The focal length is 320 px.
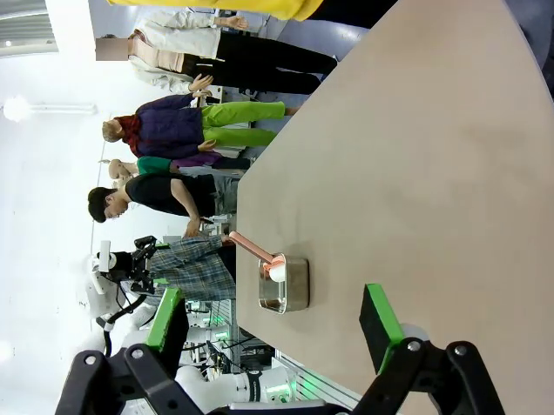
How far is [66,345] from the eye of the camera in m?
3.883

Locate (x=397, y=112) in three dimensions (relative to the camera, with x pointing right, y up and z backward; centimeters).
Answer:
(17.1, 13.5, -41.3)

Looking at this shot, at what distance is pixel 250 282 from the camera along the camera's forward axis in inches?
41.18

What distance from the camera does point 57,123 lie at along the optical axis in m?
4.373

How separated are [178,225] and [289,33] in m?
3.295

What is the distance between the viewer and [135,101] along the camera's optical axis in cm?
500.2

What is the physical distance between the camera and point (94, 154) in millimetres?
4592

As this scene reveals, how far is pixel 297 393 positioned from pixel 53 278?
4753 mm

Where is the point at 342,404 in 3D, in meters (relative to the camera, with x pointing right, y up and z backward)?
(0.169, -0.506, -0.691)

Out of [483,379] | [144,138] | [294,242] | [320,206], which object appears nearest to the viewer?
[483,379]

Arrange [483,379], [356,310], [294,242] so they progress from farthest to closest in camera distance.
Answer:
1. [294,242]
2. [356,310]
3. [483,379]

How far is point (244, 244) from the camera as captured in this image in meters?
0.661

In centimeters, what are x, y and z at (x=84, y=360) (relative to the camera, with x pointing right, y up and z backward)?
(-7.2, -5.7, -9.3)

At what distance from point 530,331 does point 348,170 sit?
15.24 inches

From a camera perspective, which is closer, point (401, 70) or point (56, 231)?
point (401, 70)

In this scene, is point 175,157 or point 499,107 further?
point 175,157

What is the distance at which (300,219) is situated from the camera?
70.2 centimetres

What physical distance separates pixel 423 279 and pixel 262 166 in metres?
0.728

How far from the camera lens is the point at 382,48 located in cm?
44.3

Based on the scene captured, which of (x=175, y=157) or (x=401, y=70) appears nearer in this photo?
(x=401, y=70)

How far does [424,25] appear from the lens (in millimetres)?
352

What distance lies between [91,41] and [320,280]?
201.73 inches

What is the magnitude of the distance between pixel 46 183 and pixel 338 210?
17.487 ft
